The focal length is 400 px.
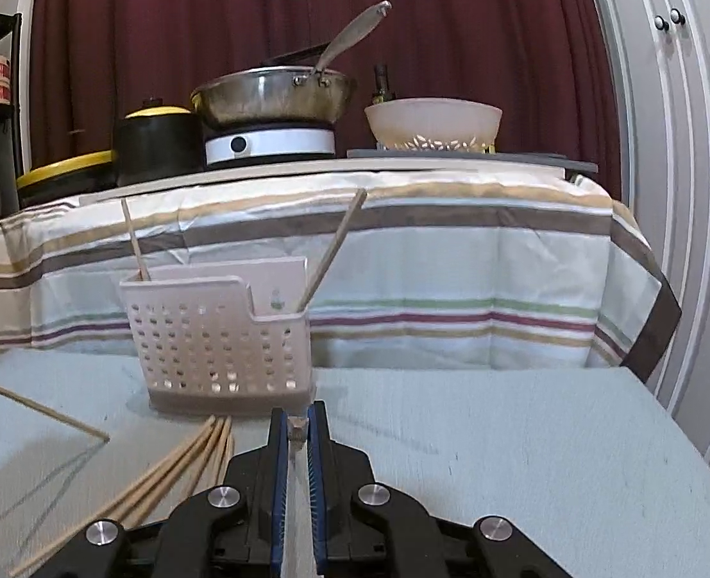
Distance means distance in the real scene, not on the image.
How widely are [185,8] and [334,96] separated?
745 millimetres

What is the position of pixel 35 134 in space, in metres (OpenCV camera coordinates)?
(-1.029, -0.556, 0.913)

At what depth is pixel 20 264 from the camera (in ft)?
2.10

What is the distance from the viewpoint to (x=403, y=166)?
1.863 feet

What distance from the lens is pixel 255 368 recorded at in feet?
1.19

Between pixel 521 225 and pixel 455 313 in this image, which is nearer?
pixel 521 225

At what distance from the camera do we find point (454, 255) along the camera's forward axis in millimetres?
511

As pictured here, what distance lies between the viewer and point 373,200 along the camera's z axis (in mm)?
501

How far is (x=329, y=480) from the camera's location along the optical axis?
8.1 centimetres

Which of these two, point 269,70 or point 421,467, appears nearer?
point 421,467

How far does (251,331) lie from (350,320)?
8.69 inches

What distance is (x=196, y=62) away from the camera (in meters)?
0.97

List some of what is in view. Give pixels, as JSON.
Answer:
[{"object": "chopstick", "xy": [295, 428]}]

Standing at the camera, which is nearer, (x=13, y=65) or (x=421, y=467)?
(x=421, y=467)

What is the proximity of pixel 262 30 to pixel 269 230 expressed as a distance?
0.79 metres

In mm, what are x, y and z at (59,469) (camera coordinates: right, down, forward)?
(-271, 166, 260)

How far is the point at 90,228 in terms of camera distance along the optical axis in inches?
22.11

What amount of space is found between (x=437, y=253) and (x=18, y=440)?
56.3cm
